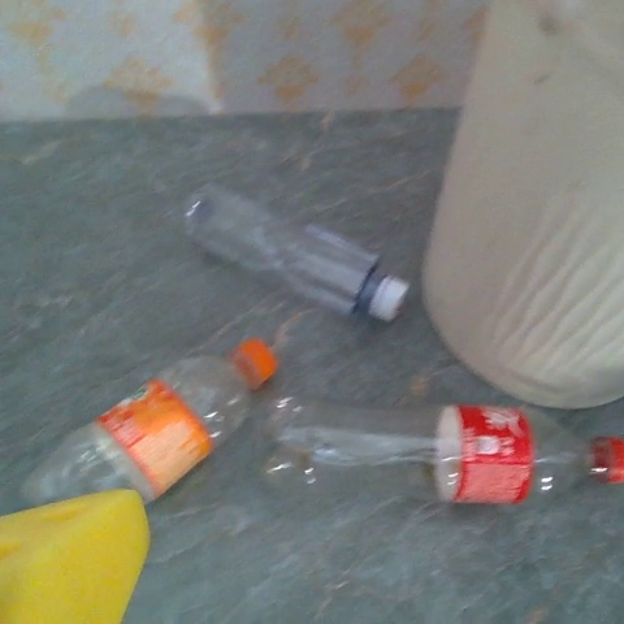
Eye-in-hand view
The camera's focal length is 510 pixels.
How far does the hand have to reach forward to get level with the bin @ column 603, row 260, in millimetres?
176 millimetres
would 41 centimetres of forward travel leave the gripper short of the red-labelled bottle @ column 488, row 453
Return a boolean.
false
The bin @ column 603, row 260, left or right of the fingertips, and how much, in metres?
0.105 metres to the right
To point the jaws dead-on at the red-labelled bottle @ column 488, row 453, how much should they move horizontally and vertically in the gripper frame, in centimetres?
5.6 centimetres to the right, 13.8 centimetres down
